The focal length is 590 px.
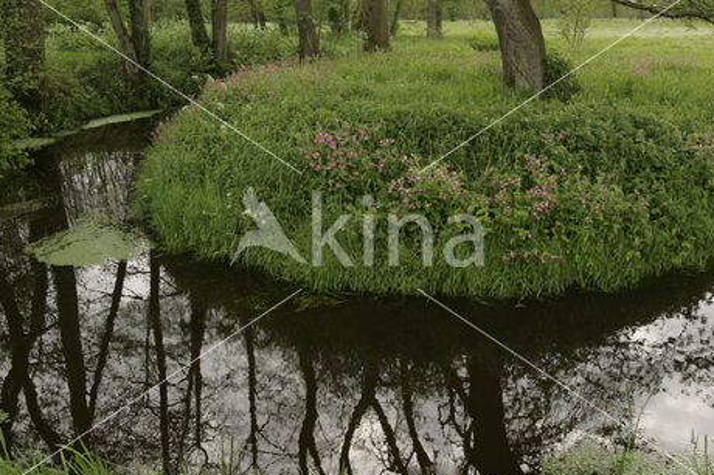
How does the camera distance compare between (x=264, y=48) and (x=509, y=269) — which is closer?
(x=509, y=269)

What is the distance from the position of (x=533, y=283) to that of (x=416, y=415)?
7.96ft

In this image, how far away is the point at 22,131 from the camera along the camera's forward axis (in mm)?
9981

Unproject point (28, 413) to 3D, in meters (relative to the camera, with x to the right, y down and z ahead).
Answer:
(-2.53, 1.36, 4.55)

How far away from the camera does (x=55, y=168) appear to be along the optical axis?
444 inches

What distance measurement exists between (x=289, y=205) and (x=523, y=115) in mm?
3174

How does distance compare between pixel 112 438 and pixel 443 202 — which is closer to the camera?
pixel 112 438

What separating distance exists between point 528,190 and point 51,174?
8.77m

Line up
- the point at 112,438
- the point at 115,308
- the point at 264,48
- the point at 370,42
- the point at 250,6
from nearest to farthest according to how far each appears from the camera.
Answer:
the point at 112,438
the point at 115,308
the point at 370,42
the point at 264,48
the point at 250,6

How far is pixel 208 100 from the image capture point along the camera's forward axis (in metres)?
9.50

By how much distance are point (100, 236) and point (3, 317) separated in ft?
7.04

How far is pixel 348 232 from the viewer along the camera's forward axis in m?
6.61

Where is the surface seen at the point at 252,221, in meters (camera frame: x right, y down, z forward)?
(-1.28, -0.20, 7.19)

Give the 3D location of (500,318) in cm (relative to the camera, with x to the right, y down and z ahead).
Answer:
(144, 81, 586)

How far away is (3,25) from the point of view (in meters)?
11.2

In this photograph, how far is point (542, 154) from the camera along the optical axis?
6.89m

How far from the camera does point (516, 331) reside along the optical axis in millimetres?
5635

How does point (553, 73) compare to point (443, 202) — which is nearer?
point (443, 202)

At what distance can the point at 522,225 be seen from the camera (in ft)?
20.9

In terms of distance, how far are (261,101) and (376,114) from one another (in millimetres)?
2178

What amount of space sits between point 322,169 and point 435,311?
220 cm

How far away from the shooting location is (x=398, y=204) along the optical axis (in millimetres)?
6584

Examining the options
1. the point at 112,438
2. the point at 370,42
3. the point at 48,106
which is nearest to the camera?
the point at 112,438
